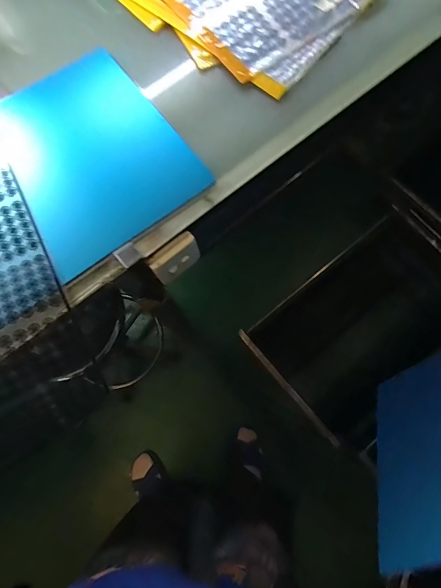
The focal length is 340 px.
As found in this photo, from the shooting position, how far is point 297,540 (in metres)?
1.040

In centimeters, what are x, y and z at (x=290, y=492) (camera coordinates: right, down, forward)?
(23.4, 66.3, 112.1)

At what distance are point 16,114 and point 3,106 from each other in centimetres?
2.6

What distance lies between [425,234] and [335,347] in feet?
1.617

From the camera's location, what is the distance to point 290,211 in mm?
1392

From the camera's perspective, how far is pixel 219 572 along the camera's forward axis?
449 mm

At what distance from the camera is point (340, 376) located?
4.141 feet

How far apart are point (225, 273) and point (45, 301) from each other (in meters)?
0.923

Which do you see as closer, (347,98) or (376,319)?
(347,98)

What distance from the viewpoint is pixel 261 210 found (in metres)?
1.353

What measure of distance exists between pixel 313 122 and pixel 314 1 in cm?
27.3

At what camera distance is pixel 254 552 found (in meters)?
0.508

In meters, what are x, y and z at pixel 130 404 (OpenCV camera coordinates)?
(-0.336, 0.420, 1.312)

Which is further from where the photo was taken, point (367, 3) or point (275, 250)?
point (275, 250)

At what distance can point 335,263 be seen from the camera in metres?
1.235

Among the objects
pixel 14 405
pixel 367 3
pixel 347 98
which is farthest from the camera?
pixel 367 3

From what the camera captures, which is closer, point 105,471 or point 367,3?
point 367,3

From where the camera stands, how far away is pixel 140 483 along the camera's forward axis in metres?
1.154

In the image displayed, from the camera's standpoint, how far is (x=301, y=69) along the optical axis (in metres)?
0.607

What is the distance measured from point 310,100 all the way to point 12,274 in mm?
560

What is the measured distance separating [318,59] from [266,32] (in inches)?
4.17

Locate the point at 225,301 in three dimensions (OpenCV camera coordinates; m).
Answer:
(0.024, 0.032, 1.413)

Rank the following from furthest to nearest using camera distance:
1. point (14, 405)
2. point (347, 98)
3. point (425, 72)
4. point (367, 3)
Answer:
point (425, 72) → point (367, 3) → point (347, 98) → point (14, 405)
